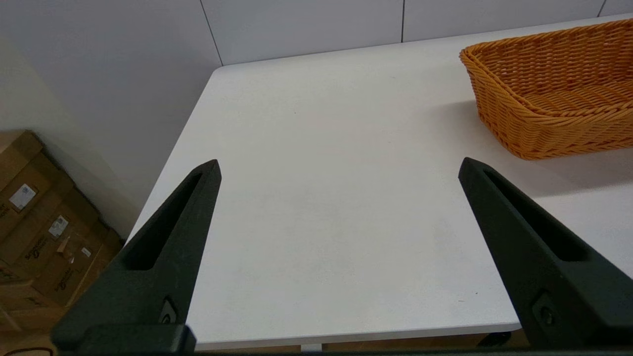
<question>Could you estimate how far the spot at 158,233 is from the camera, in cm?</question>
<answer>Roughly 8.3 cm.</answer>
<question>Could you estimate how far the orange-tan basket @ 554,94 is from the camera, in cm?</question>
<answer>Roughly 49.1 cm.</answer>
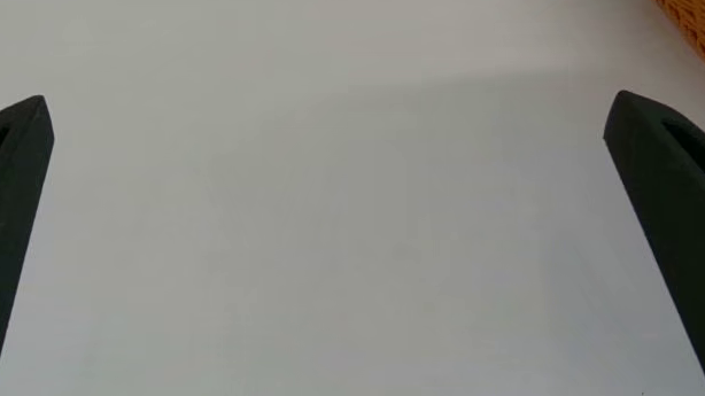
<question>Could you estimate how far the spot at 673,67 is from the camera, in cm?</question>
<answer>Roughly 43.8 cm.</answer>
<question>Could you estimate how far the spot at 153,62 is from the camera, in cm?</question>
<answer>Roughly 46.0 cm.</answer>
